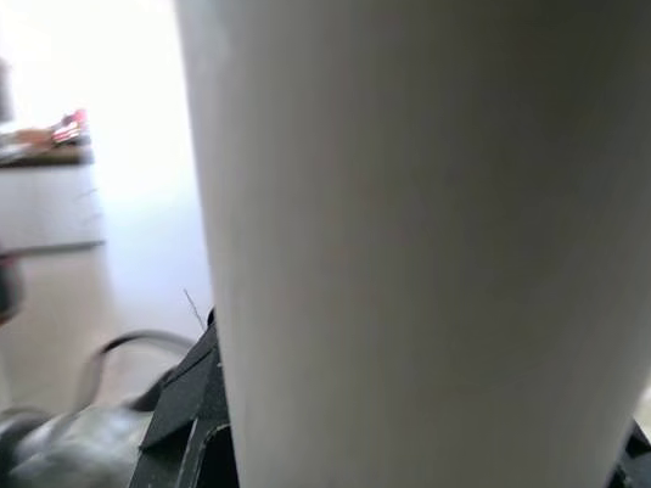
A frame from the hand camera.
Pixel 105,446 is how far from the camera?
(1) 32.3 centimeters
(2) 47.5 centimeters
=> (1)
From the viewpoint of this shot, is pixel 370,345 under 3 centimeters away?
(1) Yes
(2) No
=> (2)
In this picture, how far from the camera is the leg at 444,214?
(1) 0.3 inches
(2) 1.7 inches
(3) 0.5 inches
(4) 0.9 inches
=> (2)
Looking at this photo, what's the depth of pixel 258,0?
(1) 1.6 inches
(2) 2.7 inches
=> (1)
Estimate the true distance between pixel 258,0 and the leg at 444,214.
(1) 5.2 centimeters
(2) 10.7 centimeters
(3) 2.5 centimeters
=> (3)
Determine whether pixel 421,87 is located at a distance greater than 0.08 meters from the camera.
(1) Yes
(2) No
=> (2)
